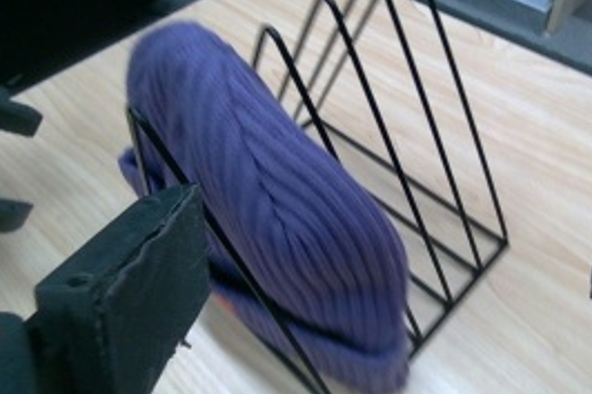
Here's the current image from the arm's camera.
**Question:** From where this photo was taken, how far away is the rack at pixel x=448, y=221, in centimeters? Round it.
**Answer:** 34 cm

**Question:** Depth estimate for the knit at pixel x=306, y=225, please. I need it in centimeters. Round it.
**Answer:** 18 cm

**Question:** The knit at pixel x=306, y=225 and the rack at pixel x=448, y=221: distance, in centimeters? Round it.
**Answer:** 18 cm

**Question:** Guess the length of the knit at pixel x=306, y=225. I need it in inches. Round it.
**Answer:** 8 in

